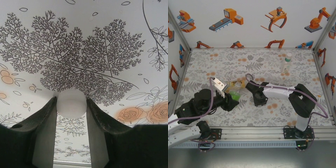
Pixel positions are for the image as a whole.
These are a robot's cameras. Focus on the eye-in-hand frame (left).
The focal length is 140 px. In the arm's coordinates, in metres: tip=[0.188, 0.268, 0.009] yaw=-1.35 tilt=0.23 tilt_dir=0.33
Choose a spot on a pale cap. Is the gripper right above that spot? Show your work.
Pale cap: at (71, 101)
Going straight down, the gripper lands at: (72, 101)
Error right in the image ≈ -0.001 m
Error up in the image ≈ 0.010 m
Image right, in the arm's axes = (cos(yaw), sin(yaw)) = (cos(-1.35), sin(-1.35)) = (0.219, -0.976)
Image up, in the arm's axes = (-sin(yaw), cos(yaw)) = (0.976, 0.219)
Move = error right * image right + error up * image up = -0.001 * (0.219, -0.976) + 0.010 * (0.976, 0.219) = (0.010, 0.003) m
New position = tip + move = (0.188, 0.268) + (0.010, 0.003) = (0.198, 0.271) m
Distance to move = sqrt(0.010^2 + 0.003^2) = 0.010 m
Lined up (within 0.02 m)? 0.010 < 0.02, so yes
